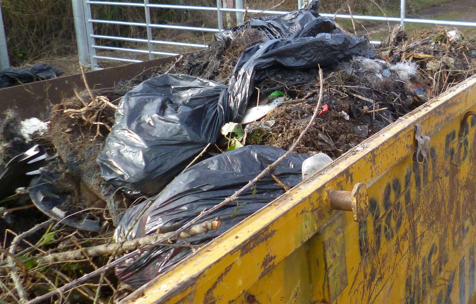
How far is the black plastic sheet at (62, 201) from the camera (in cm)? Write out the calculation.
Endpoints: (37, 175), (98, 231)
True span ≈ 35.1 cm
Span in the image = √((98 - 37)² + (231 - 175)²) = 83 px
Focal length ≈ 420 px
Distance = focal length × true span / span in the image = 420 × 35.1 / 83 = 177.6 cm
